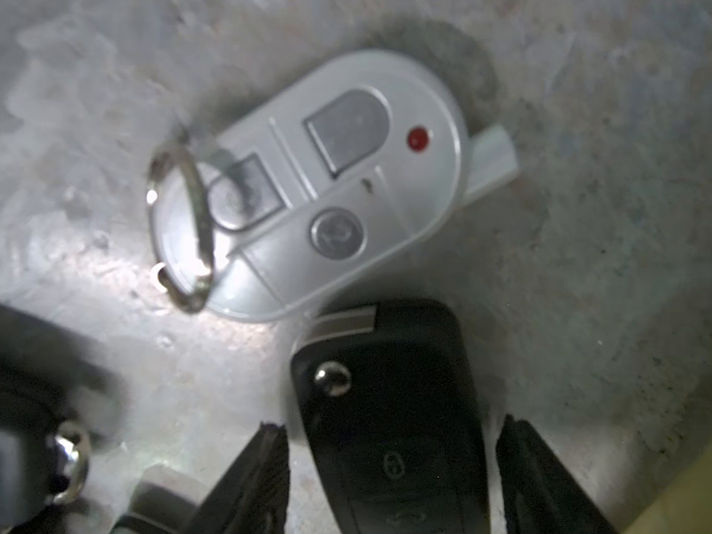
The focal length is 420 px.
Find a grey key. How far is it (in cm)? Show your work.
Pixel: (349, 125)
Opposite edges: (318, 149), (384, 105)
Size in pixels = sqrt((384 - 318)**2 + (149 - 105)**2) = 79 px
Actual size ~ 1.3 cm
Distance = focal length * actual size / size in pixels = 420 * 1.3 / 79 = 6.9 cm
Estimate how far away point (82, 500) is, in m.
0.10
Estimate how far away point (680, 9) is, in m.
0.07
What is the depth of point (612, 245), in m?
0.09
